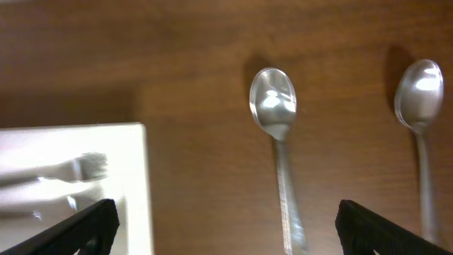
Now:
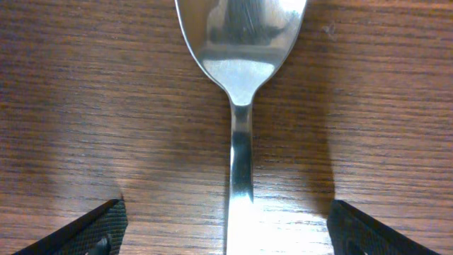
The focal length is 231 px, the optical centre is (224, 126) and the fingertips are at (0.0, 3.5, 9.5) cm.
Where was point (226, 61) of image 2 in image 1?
[270, 126]
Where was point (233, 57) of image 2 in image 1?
[272, 124]
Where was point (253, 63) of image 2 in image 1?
[281, 125]
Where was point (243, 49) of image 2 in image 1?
[276, 120]
